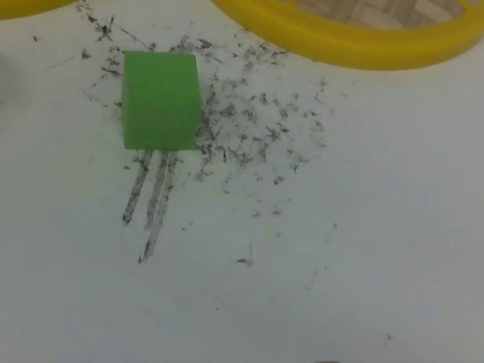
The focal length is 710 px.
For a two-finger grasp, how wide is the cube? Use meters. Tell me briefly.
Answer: In reality, the cube is 0.037m wide.
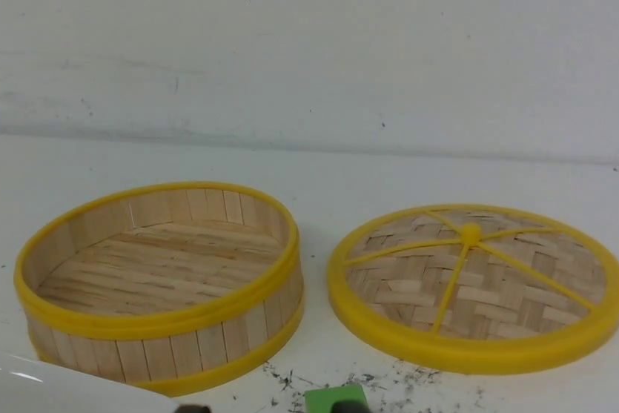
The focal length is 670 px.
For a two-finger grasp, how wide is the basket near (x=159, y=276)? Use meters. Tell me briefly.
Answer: In reality, the basket near (x=159, y=276) is 0.198m wide.
